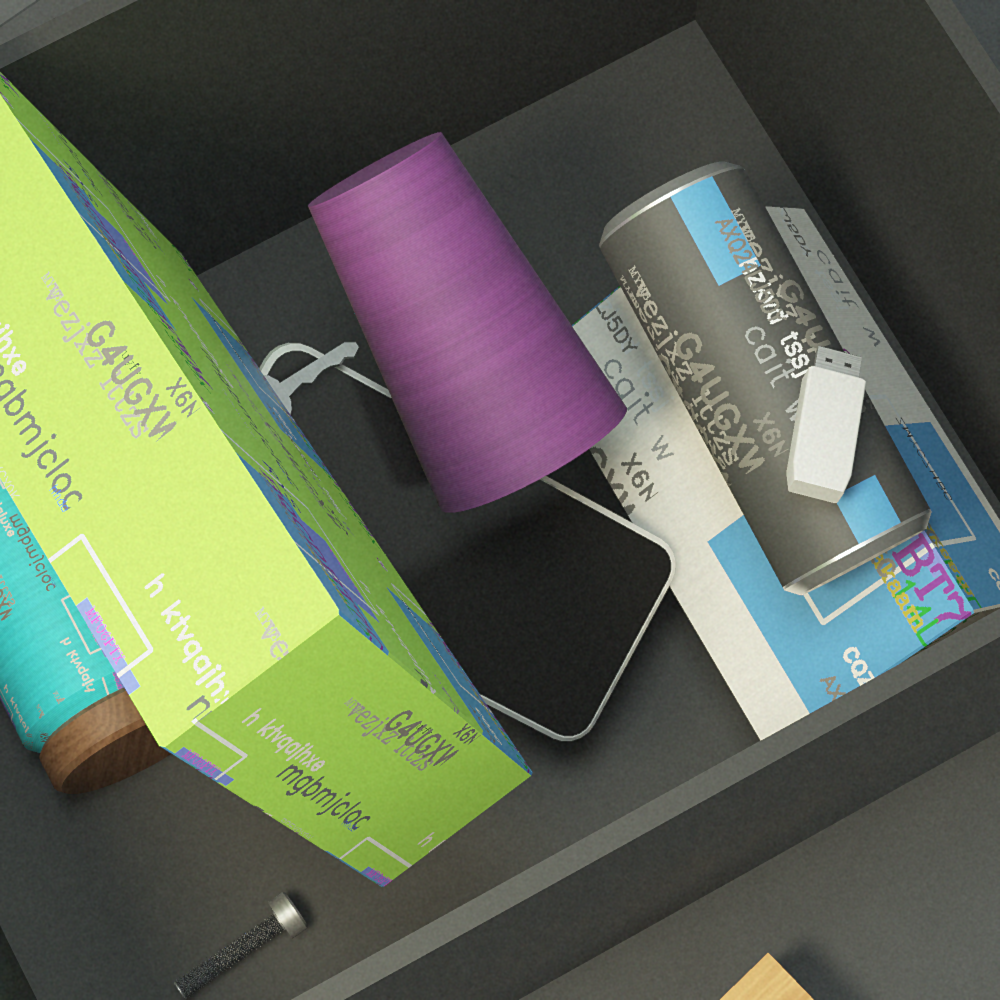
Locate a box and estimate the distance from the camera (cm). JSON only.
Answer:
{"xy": [217, 534], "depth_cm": 71.0}

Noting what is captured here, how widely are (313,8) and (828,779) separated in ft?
0.973

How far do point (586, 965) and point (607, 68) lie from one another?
341mm

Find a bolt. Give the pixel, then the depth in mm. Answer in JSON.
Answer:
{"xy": [243, 946], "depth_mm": 965}

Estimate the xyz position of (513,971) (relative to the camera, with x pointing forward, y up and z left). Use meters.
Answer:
(0.892, -0.150, -0.004)

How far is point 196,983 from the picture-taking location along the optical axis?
37.88 inches

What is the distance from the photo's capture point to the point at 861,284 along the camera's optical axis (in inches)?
41.02

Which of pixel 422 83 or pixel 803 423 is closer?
pixel 803 423

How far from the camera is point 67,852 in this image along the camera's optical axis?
0.986m

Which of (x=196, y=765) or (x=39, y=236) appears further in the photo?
(x=39, y=236)

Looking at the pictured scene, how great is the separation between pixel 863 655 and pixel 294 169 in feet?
0.892

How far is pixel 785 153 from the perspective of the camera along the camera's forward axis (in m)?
1.050

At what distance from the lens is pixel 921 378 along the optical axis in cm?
103.1

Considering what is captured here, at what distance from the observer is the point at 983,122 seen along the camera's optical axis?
0.841 m

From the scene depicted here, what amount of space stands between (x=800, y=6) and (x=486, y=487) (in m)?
0.210

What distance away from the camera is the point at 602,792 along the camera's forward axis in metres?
0.989

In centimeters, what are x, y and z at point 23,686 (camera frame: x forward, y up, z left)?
(94.5, -6.3, 16.1)

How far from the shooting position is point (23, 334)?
75.3 centimetres

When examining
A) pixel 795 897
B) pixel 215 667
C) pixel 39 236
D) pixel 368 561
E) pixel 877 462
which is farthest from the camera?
pixel 795 897
